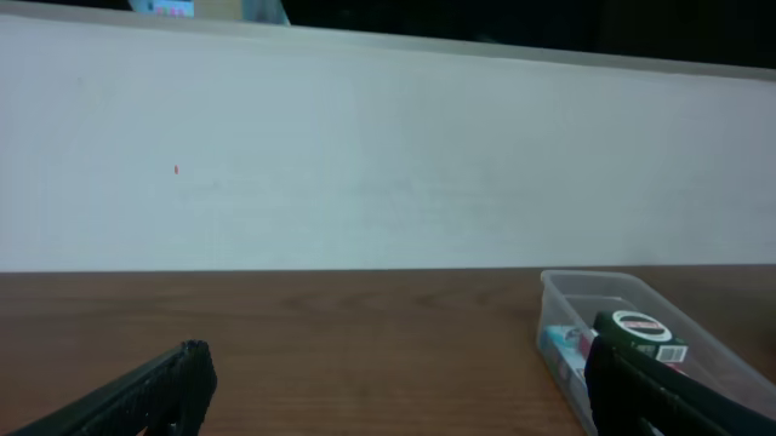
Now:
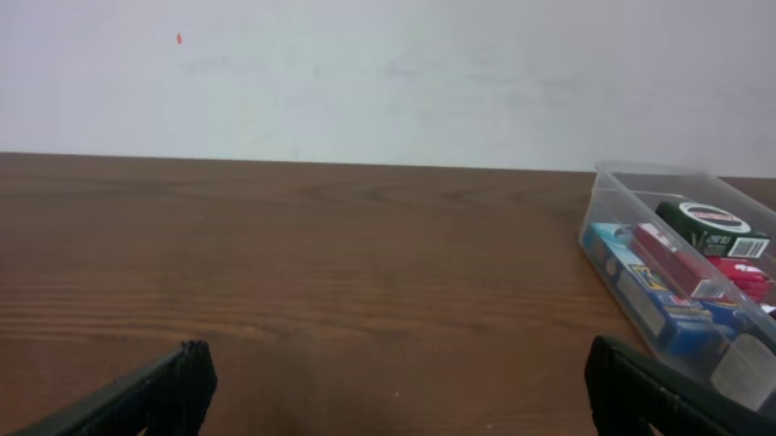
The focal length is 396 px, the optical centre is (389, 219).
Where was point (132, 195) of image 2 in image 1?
[123, 313]
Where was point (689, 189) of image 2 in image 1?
[625, 294]
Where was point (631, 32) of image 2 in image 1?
[566, 151]
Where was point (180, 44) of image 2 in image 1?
[176, 173]
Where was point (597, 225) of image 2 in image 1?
[550, 328]
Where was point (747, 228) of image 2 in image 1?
[669, 335]
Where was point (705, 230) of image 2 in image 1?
[632, 340]
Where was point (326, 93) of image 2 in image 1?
[306, 210]
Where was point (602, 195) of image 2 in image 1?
[549, 302]
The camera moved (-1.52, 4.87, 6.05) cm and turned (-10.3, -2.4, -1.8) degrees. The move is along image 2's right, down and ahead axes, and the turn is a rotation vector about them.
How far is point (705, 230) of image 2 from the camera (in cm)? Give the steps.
Match in image 1: (632, 340)
Lens distortion: small
Corrected for the turn = (632, 340) rotated by (10.3, 2.4, 1.8) degrees = (642, 275)
Shift in x = 642 - 705 = -63 px
Pixels from centre = 642 - 389 = 253 px
Depth = (focal length · move right - pixels from centre · move ahead) / shift = (396 · (-1.52) - 253 · 6.05) / (-63) = (-601.92 - 1530.65) / (-63) = -2132.57 / (-63) = 33.9 cm
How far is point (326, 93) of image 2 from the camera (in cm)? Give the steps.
Match in image 1: (306, 210)
Lens distortion: small
Corrected for the turn = (306, 210) rotated by (10.3, 2.4, 1.8) degrees = (323, 136)
Shift in y = 136 - 93 = 43 px
Pixels from centre = 136 - 219 = -83 px
Depth = (focal length · move down - pixels from centre · move ahead) / shift = (396 · 4.87 - (-83) · 6.05) / 43 = (1928.52 - (-502.15)) / 43 = 2430.67 / 43 = 56.5 cm
